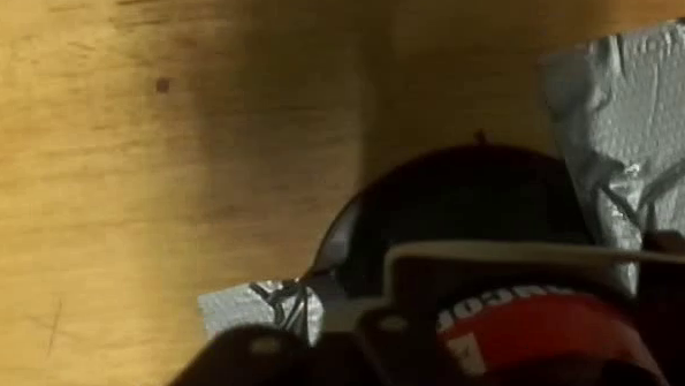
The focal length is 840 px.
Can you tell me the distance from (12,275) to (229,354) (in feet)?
0.542

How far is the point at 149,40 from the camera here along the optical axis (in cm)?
23.7

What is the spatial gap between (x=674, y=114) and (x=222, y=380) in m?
0.182

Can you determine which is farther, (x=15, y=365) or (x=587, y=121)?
(x=15, y=365)

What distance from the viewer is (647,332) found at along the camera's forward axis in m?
0.160

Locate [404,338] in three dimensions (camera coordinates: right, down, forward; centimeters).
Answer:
(0.9, 2.1, 12.2)

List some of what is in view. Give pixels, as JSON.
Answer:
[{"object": "thin pale elastic", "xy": [526, 250]}]

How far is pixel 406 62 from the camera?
0.241 m

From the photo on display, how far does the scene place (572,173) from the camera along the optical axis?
0.247 metres

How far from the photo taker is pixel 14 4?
0.234m

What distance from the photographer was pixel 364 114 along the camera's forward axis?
24.6 cm

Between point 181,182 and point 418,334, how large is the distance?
0.143m

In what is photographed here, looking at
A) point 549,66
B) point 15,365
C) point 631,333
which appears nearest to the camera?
point 631,333

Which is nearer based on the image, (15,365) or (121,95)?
(121,95)

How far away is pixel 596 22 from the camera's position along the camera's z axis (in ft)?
0.780

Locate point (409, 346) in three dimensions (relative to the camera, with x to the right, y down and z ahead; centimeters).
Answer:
(1.0, 2.2, 12.0)

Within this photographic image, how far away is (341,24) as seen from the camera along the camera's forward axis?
9.34 inches

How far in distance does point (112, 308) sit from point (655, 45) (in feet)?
0.592
